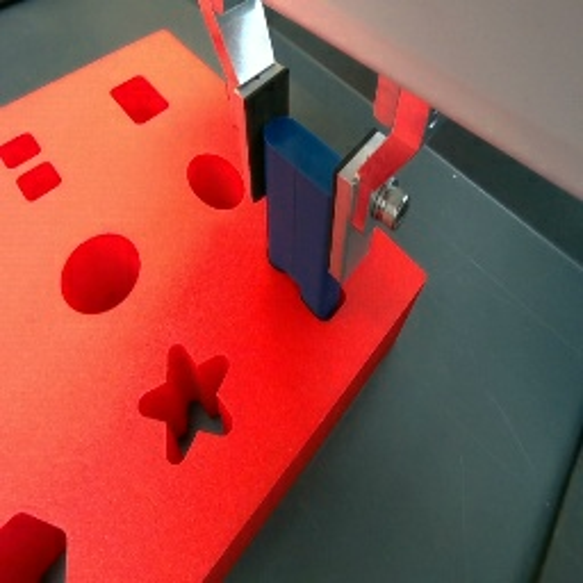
> I'm checking: pixel 356,483 further than 10 cm from the camera?
yes
> Work out how far pixel 579,233 is from the camera's viewpoint. (Unit: cm) Leave out the unit.
25.5
> Which is nearer to the camera, would you say: pixel 413,44 or pixel 256,231?
pixel 413,44
> Is pixel 142,176 nearer to the camera than pixel 253,463, or the other way round?
pixel 253,463
> how far apart pixel 356,483 and pixel 142,176
(Unit: cm) Leave out the unit.
17.1
